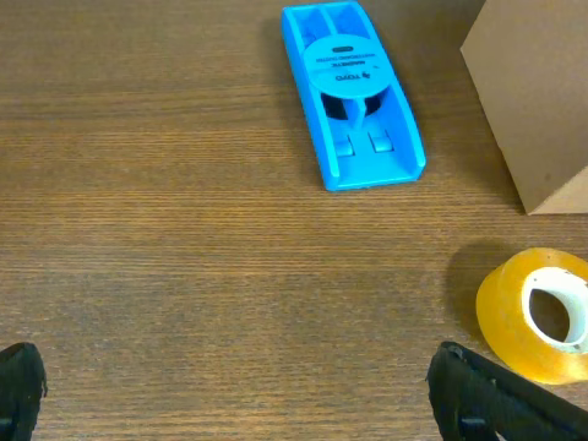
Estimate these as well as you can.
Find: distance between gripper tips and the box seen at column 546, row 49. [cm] 21.7
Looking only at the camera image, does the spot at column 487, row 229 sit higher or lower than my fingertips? higher
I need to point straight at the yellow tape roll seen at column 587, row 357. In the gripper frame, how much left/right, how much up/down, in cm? 14.1 right, then 4.7 down
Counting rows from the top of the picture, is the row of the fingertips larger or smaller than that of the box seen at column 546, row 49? larger
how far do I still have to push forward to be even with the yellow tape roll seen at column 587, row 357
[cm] 4.8
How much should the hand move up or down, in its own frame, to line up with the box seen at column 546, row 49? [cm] 6.3 up
